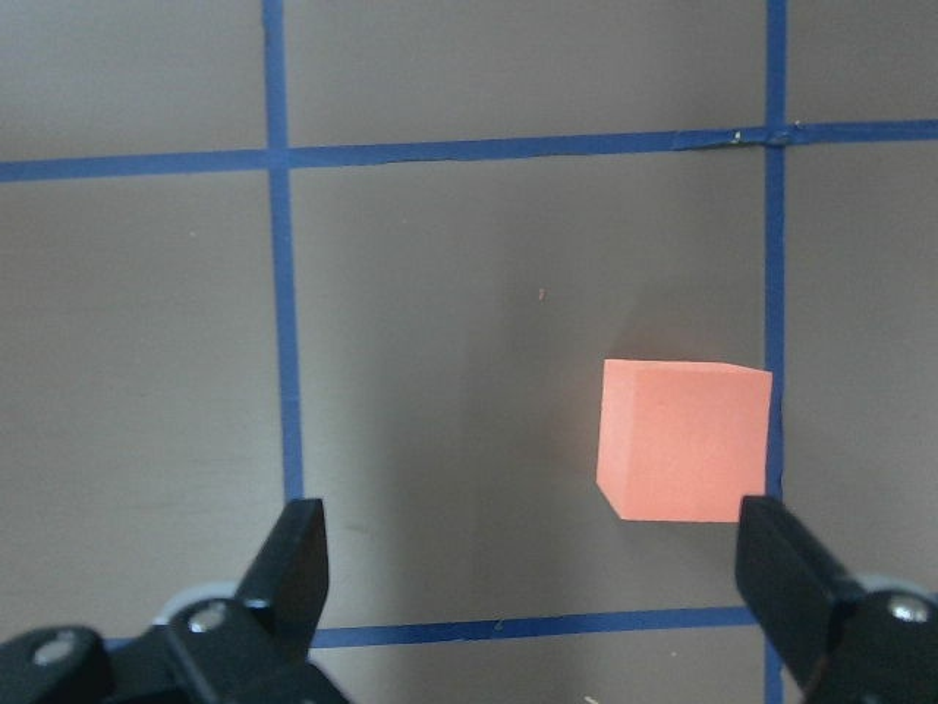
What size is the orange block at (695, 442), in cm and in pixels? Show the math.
Physical span ≈ 7.6 cm
Edge pixels: (599, 436), (766, 447)
Apparent span = √((766 − 599)² + (447 − 436)²) = 167 px
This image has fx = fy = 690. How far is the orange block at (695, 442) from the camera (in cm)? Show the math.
Depth = focal length × physical span / apparent span = 690 × 7.6 / 167 = 31.4 cm
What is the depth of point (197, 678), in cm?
8.5
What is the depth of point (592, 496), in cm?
34.5
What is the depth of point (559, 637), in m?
0.347
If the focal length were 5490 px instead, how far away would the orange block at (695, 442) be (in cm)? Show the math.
Depth = focal length × physical span / apparent span = 5490 × 7.6 / 167 = 249.8 cm
